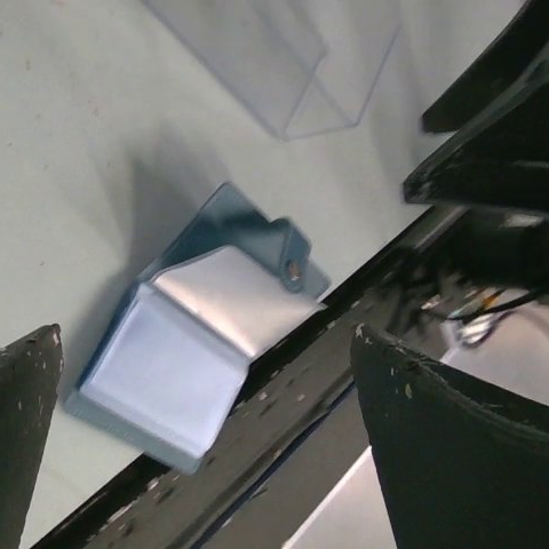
Q1. how much left or right till im lined up with the blue folding card holder seen at (177,368)
Reply in plain English.
A1. The side offset from the fingertips to the blue folding card holder seen at (177,368) works out to 18 mm left.

Q2. How far away along the pointing direction is the blue folding card holder seen at (177,368) from the gripper fingertips? Reply in plain English.
A2. The approach depth from the fingertips to the blue folding card holder seen at (177,368) is about 64 mm.

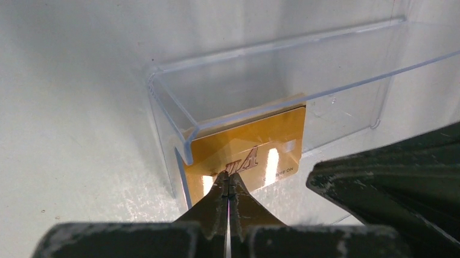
Q3. how much left or right till im lined up with the orange-gold credit card seen at (254,150)
Reply in plain English.
A3. The side offset from the fingertips to the orange-gold credit card seen at (254,150) works out to 15 mm right.

Q4. How far away along the pointing direction is the orange-gold credit card seen at (254,150) from the gripper fingertips? Reply in plain English.
A4. The approach depth from the fingertips to the orange-gold credit card seen at (254,150) is about 15 mm.

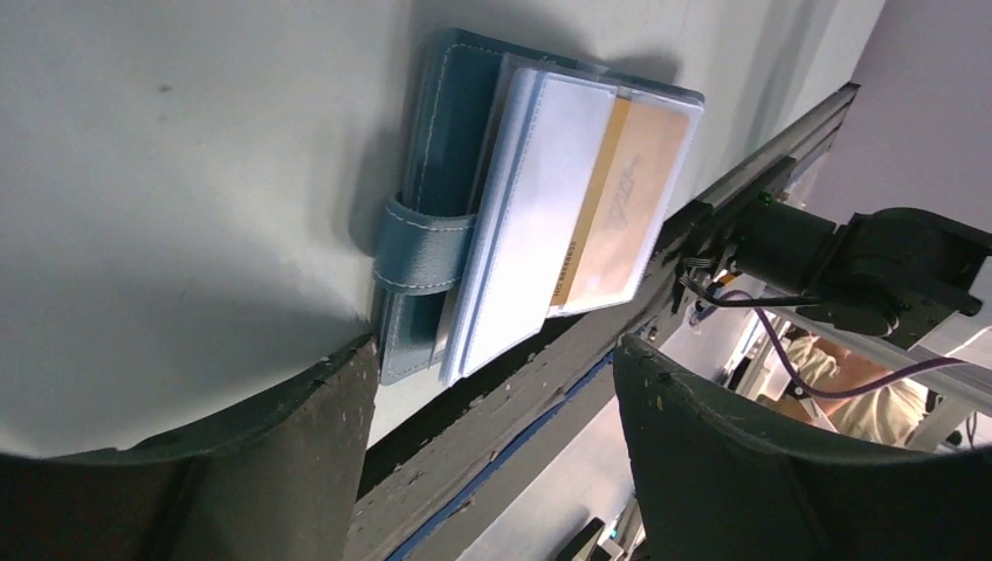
Q5. how much left or right till im lined up with the gold credit card seen at (649,127)
Reply in plain English.
A5. The side offset from the fingertips to the gold credit card seen at (649,127) works out to 60 mm right.

Q6. How far away along the pointing direction is the gold credit card seen at (649,127) from the gripper fingertips? Reply in plain English.
A6. The approach depth from the fingertips to the gold credit card seen at (649,127) is about 90 mm.

